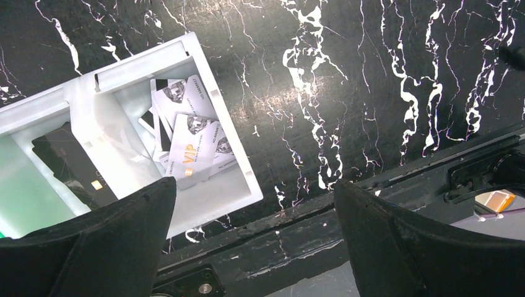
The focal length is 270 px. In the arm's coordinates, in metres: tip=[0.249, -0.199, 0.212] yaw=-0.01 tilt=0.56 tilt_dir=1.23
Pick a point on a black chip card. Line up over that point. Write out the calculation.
Black chip card: pixel (74, 171)
Going straight down, the gripper lands at: (231, 128)
Gap right in the picture ≈ -0.174 m
Gap up in the picture ≈ -0.058 m
Picture right, in the arm's axes = (cos(yaw), sin(yaw)) = (cos(-0.01), sin(-0.01)) = (1.000, -0.010)
Picture up, in the arm's axes = (-sin(yaw), cos(yaw)) = (0.010, 1.000)
Move = gap right · picture right + gap up · picture up = -0.174 · (1.000, -0.010) + (-0.058) · (0.010, 1.000) = (-0.175, -0.056) m
New position = tip + move = (0.249, -0.199) + (-0.175, -0.056) = (0.074, -0.255) m
Length of the move = √((-0.175)² + (-0.056)²) = 0.184 m
Lined up to begin with (within 0.02 m)? 0.184 ≥ 0.02, so no
